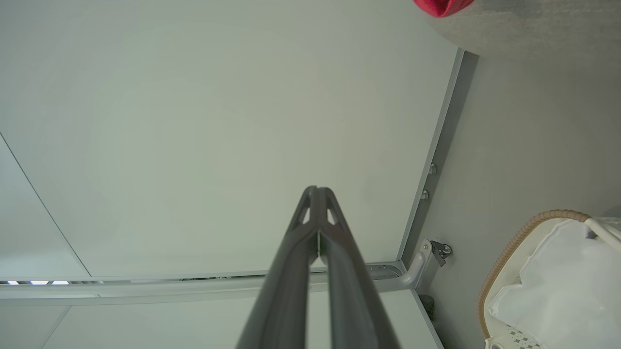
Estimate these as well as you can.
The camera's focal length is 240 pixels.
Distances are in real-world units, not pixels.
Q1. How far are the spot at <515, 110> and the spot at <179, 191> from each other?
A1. About 871 millimeters, straight-line.

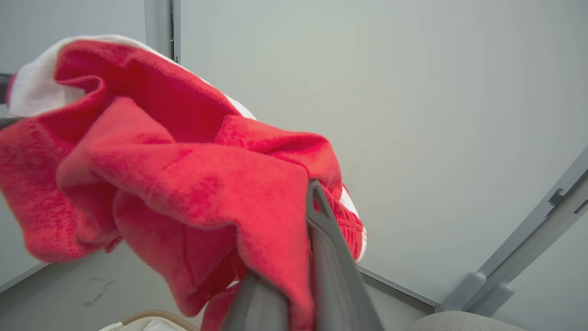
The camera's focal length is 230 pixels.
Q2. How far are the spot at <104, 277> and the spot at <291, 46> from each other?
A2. About 748 millimeters, straight-line.

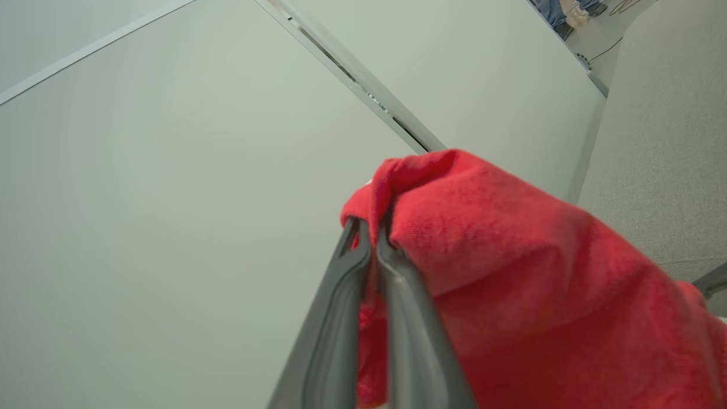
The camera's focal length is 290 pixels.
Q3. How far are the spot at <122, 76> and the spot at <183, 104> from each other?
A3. About 106 millimeters, straight-line.

